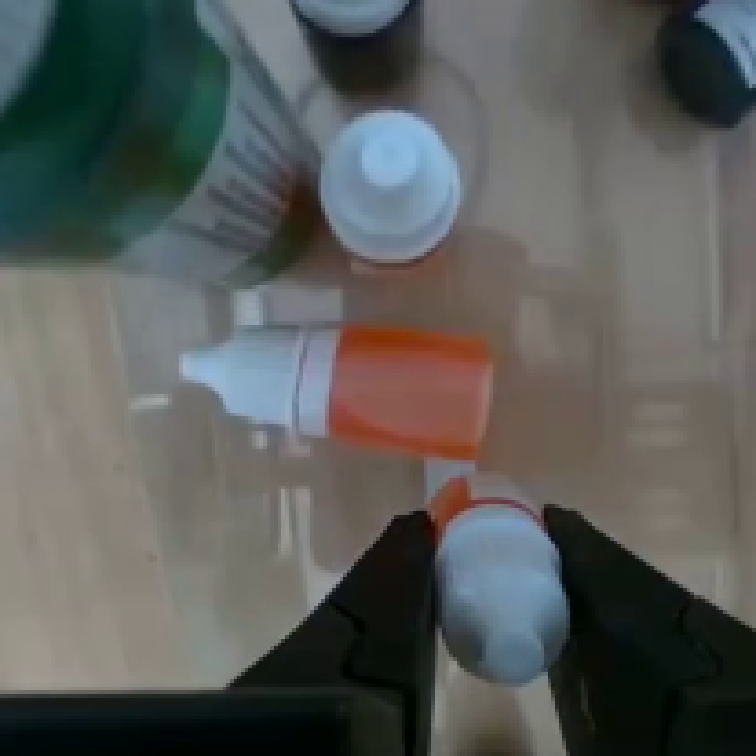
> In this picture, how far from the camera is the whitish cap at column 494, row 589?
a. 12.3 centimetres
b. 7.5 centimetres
b. 7.5 centimetres
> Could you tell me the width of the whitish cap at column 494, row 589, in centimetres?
1.3 centimetres
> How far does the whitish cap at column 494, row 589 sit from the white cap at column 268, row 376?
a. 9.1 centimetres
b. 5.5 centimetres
b. 5.5 centimetres
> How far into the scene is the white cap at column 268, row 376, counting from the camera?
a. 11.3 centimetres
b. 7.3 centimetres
a. 11.3 centimetres
